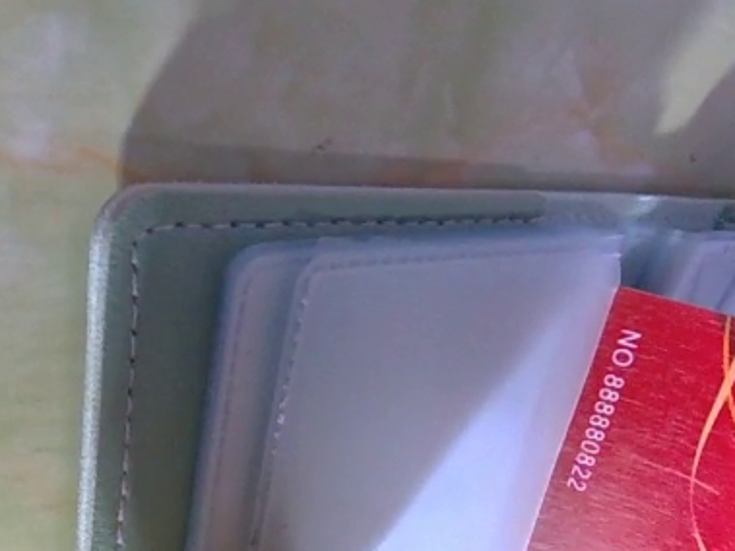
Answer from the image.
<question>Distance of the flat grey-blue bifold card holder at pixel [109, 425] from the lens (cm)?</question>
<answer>The camera is 7.3 cm from the flat grey-blue bifold card holder at pixel [109, 425].</answer>
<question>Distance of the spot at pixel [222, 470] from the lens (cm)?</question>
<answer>The camera is 7.7 cm from the spot at pixel [222, 470].</answer>
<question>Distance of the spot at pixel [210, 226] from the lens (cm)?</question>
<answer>The camera is 7.2 cm from the spot at pixel [210, 226].</answer>
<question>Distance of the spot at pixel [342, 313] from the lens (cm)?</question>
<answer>The camera is 7.9 cm from the spot at pixel [342, 313].</answer>
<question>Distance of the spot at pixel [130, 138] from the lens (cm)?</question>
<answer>The camera is 6.6 cm from the spot at pixel [130, 138].</answer>
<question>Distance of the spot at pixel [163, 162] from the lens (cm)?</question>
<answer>The camera is 6.9 cm from the spot at pixel [163, 162].</answer>
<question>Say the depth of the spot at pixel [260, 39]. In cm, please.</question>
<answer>I'd say 7.2 cm.</answer>
